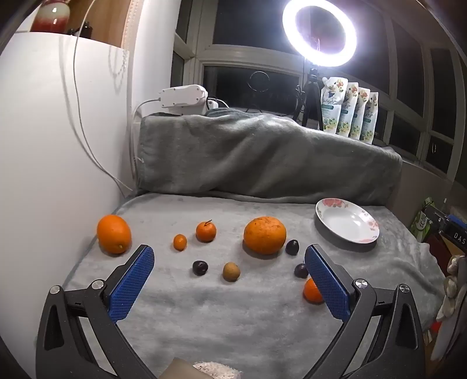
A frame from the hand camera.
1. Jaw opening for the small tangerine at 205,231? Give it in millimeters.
39
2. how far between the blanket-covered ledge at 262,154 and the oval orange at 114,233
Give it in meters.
0.35
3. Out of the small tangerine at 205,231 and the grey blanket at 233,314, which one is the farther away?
small tangerine
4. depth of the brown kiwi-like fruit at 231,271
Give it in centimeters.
24
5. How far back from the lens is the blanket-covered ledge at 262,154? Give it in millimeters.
406
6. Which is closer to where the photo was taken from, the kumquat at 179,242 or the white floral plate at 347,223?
kumquat
